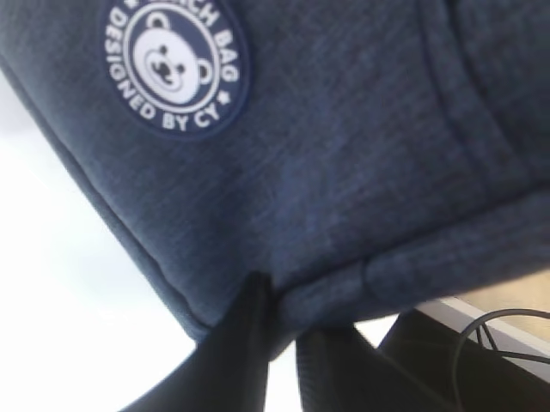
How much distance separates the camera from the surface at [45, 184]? Somewhere near 134 mm.
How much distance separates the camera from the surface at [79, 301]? Somewhere near 131 mm.
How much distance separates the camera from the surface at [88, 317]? Somewhere near 131 mm.
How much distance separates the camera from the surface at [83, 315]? Somewhere near 131 mm.
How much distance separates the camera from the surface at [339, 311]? Somewhere near 91 mm.
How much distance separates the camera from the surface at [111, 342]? Somewhere near 132 mm.
